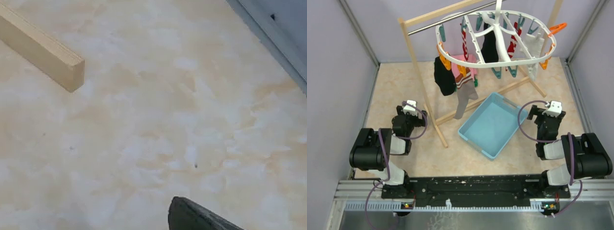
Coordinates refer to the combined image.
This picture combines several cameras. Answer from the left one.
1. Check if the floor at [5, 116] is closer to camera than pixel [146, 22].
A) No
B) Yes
B)
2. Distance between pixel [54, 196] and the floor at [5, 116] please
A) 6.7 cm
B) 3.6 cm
A)
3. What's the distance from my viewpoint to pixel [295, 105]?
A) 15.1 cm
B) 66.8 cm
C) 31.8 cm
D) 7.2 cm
C)
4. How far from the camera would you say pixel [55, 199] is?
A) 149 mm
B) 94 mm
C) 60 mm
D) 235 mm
D)
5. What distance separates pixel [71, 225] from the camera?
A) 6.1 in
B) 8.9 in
B)
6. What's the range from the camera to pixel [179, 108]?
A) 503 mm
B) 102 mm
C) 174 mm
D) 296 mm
D)
